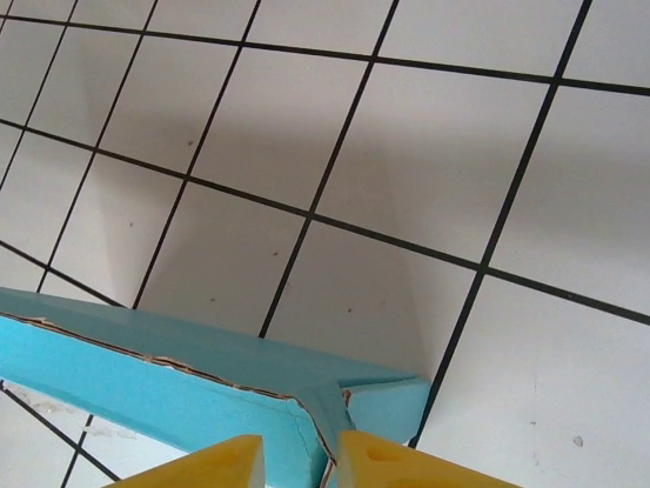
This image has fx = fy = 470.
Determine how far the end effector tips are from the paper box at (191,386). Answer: 3.2 cm
